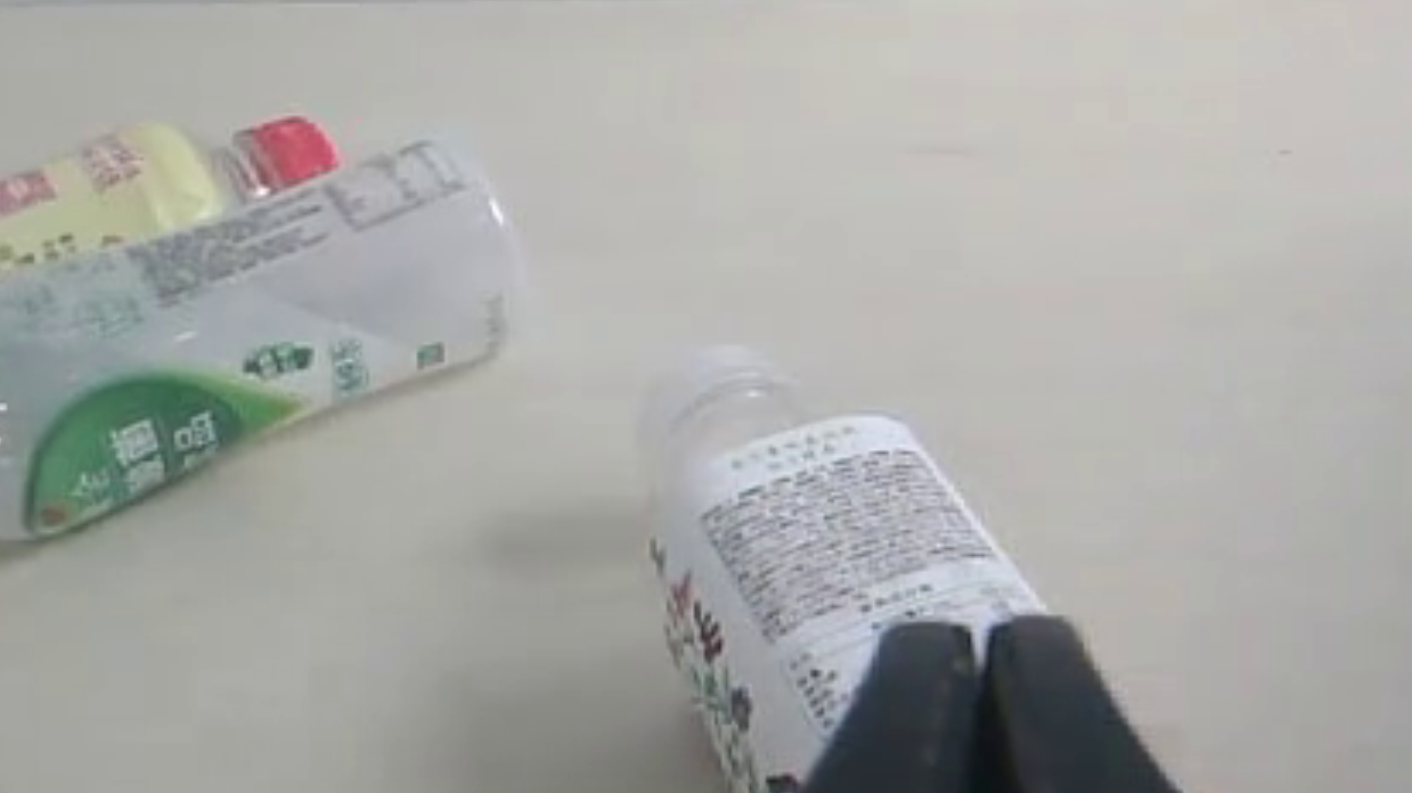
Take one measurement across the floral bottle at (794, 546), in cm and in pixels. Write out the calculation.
Physical size ≈ 6.3 cm
Opposite edges: (671, 648), (917, 446)
Apparent size = sqrt((917 - 671)^2 + (648 - 446)^2) = 318 px
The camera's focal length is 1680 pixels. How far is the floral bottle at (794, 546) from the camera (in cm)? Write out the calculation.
Depth = focal length * physical size / apparent size = 1680 * 6.3 / 318 = 33.3 cm
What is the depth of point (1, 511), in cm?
40.4
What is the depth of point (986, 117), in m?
0.60
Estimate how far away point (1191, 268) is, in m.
0.52
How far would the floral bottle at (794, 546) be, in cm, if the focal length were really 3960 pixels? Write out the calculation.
Depth = focal length * physical size / apparent size = 3960 * 6.3 / 318 = 78.5 cm
